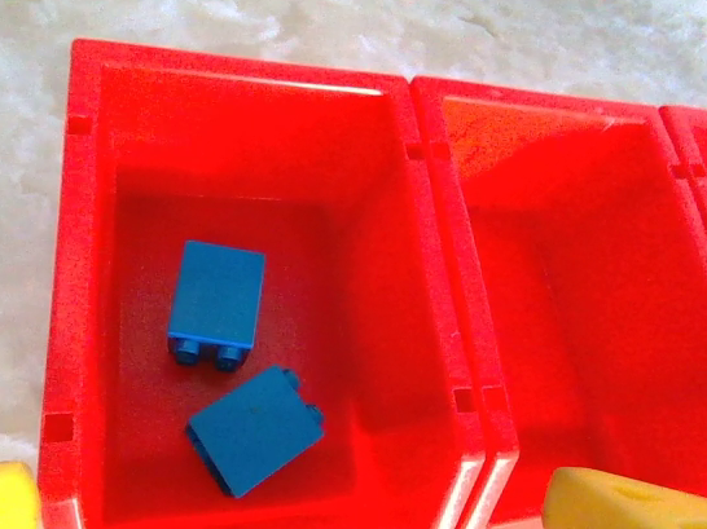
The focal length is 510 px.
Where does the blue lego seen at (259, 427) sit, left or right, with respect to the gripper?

Left

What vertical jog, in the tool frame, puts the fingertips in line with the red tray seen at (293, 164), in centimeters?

Up by 3 centimeters

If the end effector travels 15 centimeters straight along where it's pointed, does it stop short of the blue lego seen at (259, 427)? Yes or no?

No

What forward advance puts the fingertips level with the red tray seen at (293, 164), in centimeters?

16 centimeters

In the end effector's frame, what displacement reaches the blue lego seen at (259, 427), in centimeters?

Left by 1 centimeter, down by 5 centimeters, forward by 7 centimeters

